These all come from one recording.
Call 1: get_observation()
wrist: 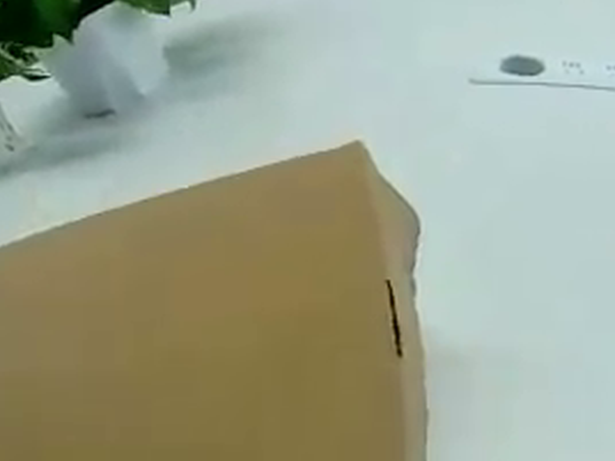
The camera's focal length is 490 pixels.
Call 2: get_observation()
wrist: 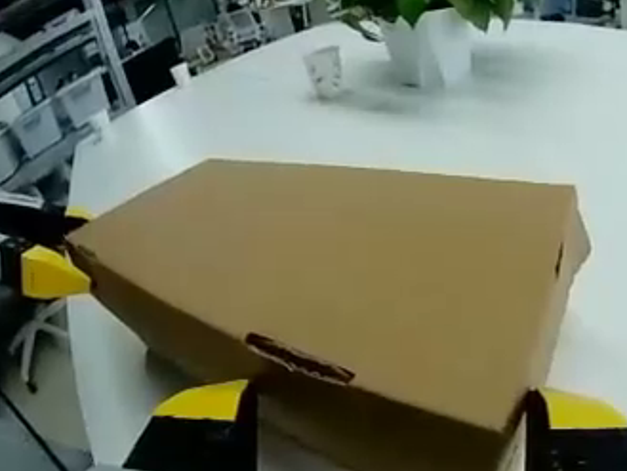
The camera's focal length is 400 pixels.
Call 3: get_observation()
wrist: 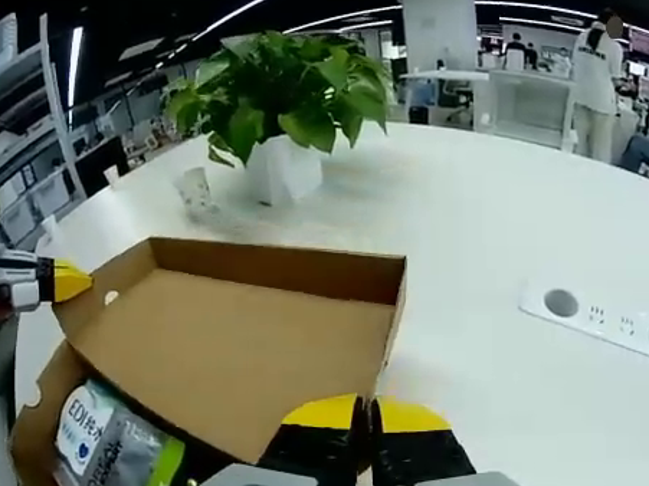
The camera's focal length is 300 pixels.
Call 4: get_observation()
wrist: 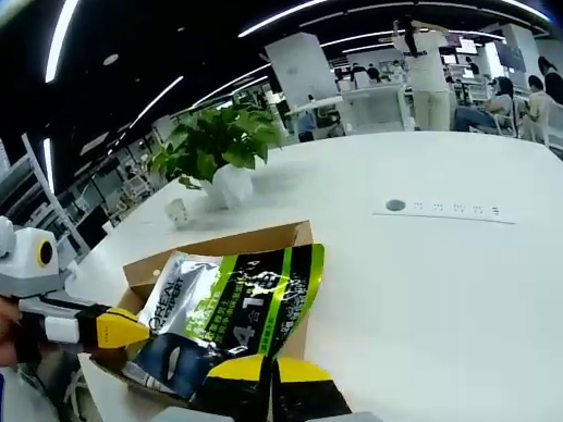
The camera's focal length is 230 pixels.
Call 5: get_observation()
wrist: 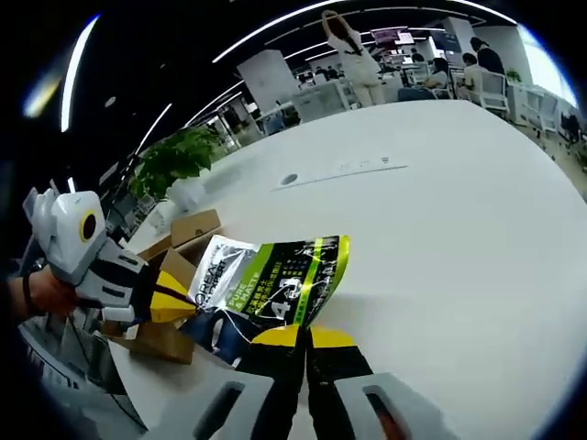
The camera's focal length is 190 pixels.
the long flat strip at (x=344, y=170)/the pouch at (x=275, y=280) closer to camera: The pouch
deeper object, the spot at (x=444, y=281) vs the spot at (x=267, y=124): The spot at (x=267, y=124)
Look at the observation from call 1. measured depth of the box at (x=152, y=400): 0.10 meters
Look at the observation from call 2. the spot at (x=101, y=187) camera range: 0.71 meters
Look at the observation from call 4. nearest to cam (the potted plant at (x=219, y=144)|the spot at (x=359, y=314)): The spot at (x=359, y=314)
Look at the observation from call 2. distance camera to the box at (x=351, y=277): 0.14 meters
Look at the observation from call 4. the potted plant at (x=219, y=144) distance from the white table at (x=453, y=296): 0.59 meters
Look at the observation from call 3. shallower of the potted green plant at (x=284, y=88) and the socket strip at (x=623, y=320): The socket strip
